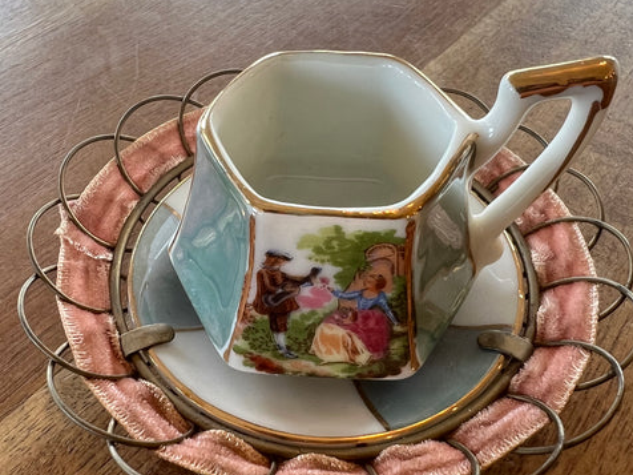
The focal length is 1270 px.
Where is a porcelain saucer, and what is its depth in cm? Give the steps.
Location: (315, 397)
Edges: (152, 349), (507, 377)
Span in pixels = √((507 − 152)² + (377 − 349)²) = 356 px
Real span ≈ 7.1 cm
Depth = focal length × real span / span in pixels = 1270 × 7.1 / 356 = 25.3 cm
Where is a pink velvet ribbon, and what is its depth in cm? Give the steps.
Location: (313, 466)
Edges: (61, 314), (576, 382)
Span in pixels = √((576 − 61)² + (382 − 314)²) = 519 px
Real span ≈ 10.2 cm
Depth = focal length × real span / span in pixels = 1270 × 10.2 / 519 = 25.0 cm
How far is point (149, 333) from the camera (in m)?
0.252
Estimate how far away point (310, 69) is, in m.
0.256
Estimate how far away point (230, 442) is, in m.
0.238
